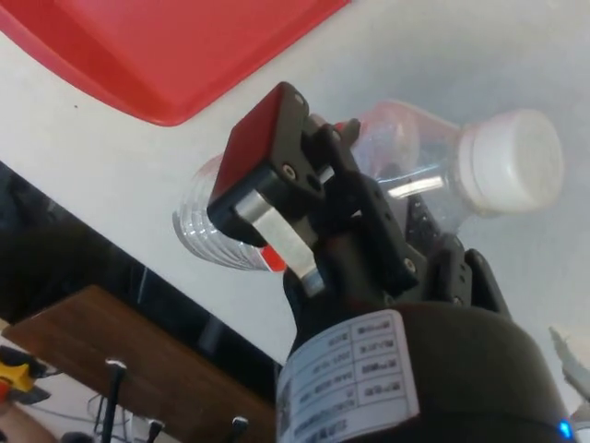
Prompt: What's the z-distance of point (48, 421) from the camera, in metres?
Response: 1.534

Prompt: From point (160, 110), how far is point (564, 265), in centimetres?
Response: 37.1

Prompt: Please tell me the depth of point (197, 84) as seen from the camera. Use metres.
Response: 0.447

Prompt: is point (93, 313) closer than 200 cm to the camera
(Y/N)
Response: Y

